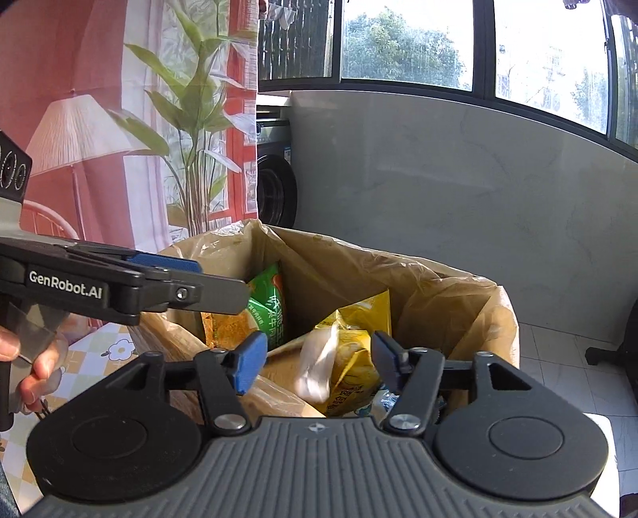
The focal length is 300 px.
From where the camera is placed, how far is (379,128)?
121.0cm

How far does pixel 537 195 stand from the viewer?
3.357ft

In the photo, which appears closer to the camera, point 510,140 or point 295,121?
point 510,140

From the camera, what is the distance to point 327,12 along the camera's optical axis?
1.168 metres

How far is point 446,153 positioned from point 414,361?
127.3cm

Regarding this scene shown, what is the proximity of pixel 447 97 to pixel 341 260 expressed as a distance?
1232mm

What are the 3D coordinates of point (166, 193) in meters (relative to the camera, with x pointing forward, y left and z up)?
(0.568, 0.323, 0.153)

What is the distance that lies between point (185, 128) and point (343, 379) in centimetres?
59.5

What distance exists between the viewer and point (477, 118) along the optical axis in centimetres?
101.5

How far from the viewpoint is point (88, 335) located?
0.437 metres

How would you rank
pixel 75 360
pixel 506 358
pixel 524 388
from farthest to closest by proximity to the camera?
pixel 75 360 → pixel 506 358 → pixel 524 388

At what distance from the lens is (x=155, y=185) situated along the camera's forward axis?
53.9 cm

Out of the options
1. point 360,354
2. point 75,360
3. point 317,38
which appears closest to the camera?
point 360,354

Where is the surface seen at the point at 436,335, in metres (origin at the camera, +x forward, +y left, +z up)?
(0.270, -0.118, -0.070)

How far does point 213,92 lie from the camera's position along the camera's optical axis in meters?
0.574

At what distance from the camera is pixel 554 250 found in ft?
3.531

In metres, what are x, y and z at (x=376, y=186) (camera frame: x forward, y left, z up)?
(1.331, -0.276, 0.360)

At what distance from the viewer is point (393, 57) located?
3.804 ft

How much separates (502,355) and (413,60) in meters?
1.457

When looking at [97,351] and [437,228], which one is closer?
[97,351]

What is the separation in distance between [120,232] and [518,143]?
1.404 meters

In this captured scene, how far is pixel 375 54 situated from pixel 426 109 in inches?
16.69

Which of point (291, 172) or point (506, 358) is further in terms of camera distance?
point (291, 172)
